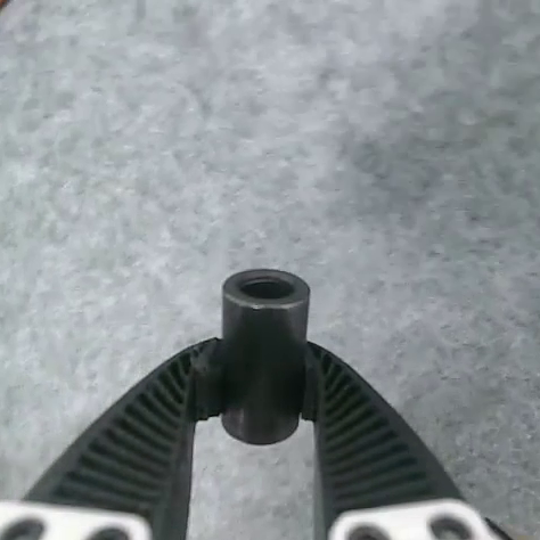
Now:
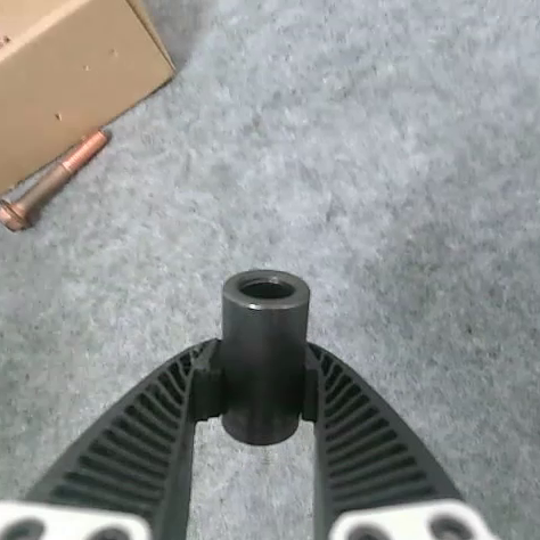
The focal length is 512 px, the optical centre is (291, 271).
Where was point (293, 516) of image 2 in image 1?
hidden
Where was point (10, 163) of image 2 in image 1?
out of view
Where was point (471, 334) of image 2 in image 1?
[479, 223]
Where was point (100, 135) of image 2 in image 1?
out of view
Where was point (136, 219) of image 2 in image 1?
[83, 80]
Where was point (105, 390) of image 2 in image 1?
[80, 285]
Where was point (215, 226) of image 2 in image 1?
[184, 91]
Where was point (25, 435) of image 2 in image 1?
[0, 333]
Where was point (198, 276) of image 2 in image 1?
[169, 155]
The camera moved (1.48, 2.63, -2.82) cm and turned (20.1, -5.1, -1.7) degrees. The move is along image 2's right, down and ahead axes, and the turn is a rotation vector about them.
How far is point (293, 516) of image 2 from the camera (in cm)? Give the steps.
Match in image 1: hidden, so can't triangulate
Estimated depth ≈ 20.9 cm
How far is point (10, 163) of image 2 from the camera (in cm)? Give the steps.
Match in image 1: out of view, so can't triangulate
Estimated depth ≈ 29.4 cm
